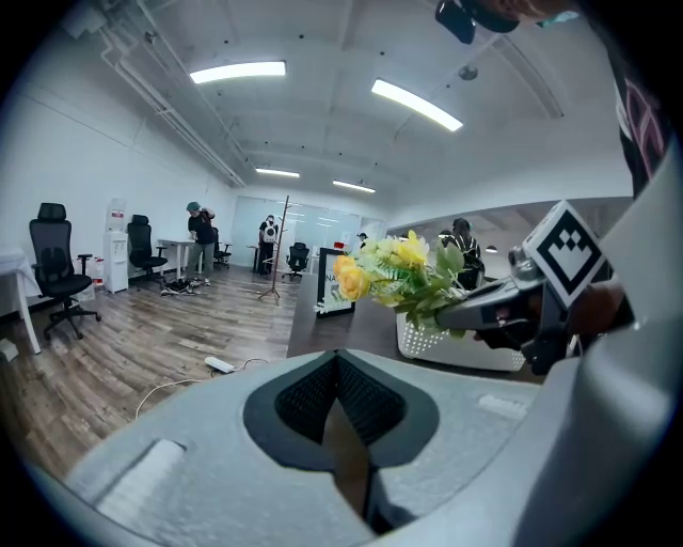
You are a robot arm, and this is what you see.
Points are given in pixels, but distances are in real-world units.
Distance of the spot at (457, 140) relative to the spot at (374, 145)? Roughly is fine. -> Roughly 187 centimetres in a straight line.
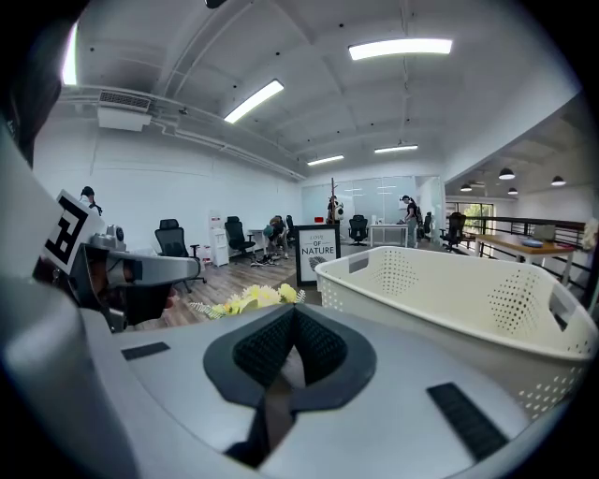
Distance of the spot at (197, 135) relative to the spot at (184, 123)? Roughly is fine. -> Roughly 45 centimetres in a straight line.
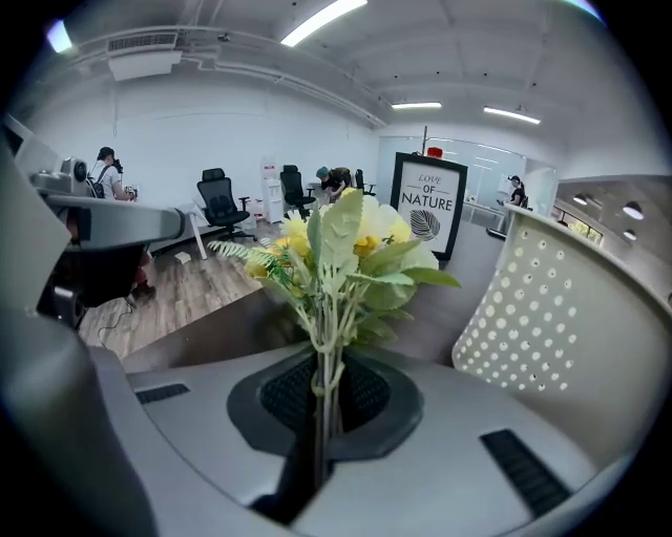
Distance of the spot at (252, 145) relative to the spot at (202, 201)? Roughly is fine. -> Roughly 139 centimetres in a straight line.
